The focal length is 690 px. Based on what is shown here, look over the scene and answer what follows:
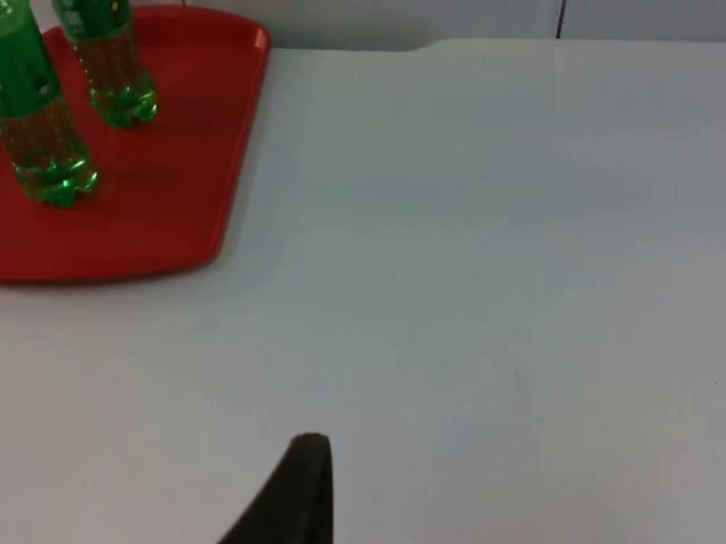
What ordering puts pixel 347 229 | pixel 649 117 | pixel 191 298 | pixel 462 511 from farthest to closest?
pixel 649 117 → pixel 347 229 → pixel 191 298 → pixel 462 511

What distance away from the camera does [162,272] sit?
0.533 m

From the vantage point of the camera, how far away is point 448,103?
25.77 inches

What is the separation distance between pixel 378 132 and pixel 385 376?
0.267 meters

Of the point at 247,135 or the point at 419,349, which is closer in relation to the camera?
the point at 419,349

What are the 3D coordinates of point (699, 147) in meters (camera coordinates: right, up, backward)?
(0.286, 0.122, -0.591)

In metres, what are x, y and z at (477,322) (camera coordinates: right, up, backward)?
(0.081, -0.022, -0.485)

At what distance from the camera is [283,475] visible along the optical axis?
96 mm

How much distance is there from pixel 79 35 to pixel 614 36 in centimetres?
50.6

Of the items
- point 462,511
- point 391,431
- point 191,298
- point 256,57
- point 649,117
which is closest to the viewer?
point 462,511

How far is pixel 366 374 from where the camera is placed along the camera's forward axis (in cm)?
46.2

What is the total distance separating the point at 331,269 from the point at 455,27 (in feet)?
1.123

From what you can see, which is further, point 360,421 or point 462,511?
point 360,421

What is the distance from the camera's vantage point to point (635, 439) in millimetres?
421

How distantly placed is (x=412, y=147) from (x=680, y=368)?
11.45 inches

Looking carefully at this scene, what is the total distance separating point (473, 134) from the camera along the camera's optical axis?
62.2 cm

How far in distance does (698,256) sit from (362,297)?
0.248 m

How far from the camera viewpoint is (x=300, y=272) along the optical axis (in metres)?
0.525

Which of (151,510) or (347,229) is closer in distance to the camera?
(151,510)

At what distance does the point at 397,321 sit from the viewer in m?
0.489

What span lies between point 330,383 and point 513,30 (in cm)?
45.1

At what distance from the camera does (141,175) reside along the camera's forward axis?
1.987 ft

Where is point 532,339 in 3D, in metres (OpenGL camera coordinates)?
(0.116, -0.033, -0.472)
